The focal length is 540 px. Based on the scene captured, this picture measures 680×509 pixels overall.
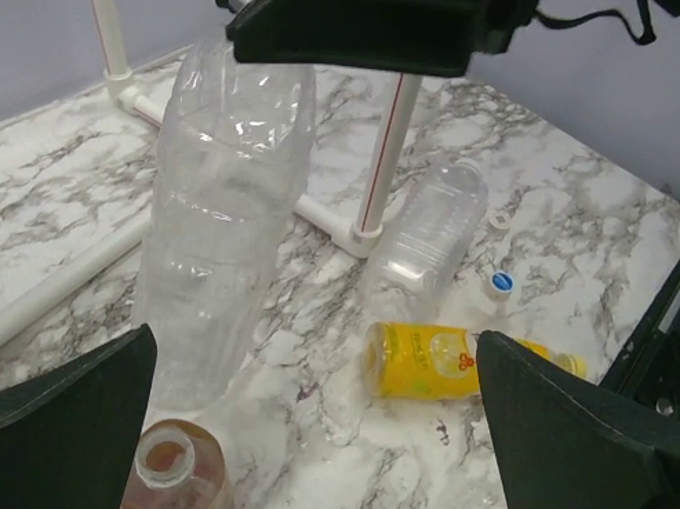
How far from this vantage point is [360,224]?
0.57 m

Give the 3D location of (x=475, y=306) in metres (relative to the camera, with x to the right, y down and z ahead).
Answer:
(0.150, 0.058, 0.598)

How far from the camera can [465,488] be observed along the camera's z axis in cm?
47.4

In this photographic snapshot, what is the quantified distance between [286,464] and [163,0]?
0.63m

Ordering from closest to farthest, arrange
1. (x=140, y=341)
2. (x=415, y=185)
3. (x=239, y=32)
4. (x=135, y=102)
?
(x=140, y=341), (x=239, y=32), (x=415, y=185), (x=135, y=102)

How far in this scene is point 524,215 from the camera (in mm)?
701

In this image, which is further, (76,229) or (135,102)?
(135,102)

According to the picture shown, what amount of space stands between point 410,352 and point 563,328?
222 mm

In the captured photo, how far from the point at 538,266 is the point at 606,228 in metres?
0.14

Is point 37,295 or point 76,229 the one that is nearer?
point 37,295

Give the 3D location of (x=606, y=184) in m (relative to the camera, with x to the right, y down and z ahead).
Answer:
(0.378, -0.100, 0.767)

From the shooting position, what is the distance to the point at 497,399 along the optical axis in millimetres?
132

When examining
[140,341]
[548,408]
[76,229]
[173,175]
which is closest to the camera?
[548,408]

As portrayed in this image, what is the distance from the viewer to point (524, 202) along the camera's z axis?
71.6 cm

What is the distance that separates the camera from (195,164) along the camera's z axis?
19.2 centimetres

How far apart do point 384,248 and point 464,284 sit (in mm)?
123

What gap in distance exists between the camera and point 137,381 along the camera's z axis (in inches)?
5.31

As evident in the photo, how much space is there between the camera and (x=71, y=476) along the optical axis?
0.332ft

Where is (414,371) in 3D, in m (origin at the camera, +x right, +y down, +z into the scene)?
(0.066, 0.104, 0.475)

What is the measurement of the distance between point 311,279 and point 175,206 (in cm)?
38.9

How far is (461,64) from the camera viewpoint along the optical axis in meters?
0.19

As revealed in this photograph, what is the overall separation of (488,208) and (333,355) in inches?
11.85

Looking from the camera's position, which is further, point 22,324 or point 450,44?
point 22,324
